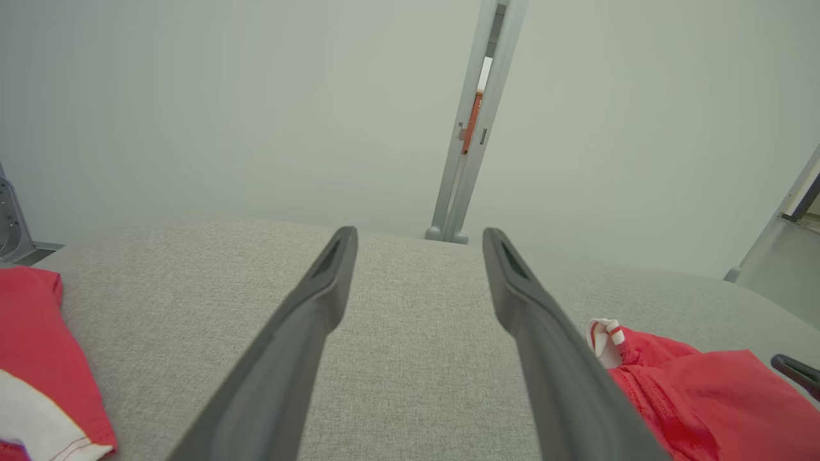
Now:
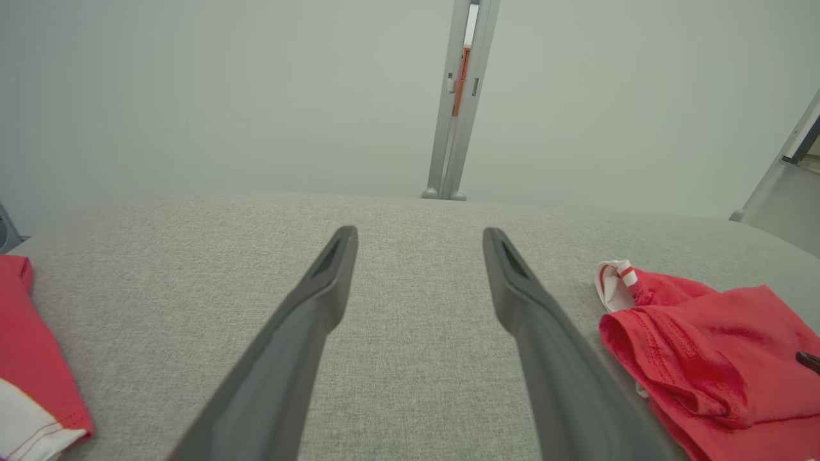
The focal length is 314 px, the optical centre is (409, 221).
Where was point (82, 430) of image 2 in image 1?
[109, 446]
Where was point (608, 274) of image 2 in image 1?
[598, 331]
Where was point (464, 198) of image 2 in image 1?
[466, 241]
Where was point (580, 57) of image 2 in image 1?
[583, 116]
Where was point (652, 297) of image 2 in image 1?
[638, 356]
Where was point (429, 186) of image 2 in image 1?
[433, 224]
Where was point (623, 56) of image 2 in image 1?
[623, 117]
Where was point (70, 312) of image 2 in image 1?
[97, 330]
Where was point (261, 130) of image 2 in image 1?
[279, 160]
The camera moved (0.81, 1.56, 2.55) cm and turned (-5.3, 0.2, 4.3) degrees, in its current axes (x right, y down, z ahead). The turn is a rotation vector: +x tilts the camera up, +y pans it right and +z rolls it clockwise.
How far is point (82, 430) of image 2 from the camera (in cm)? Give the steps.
In image 1: (109, 446)
Lens distortion: too large to triangulate
Depth ≈ 14.3 cm
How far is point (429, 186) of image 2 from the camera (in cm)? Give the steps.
In image 1: (433, 224)
Lens distortion: small
Corrected for the turn = (433, 224) rotated by (5.3, -0.2, -4.3) degrees = (431, 193)
Parallax in y = 193 − 186 = 7 px, too small to triangulate
Depth ≈ 77.2 cm
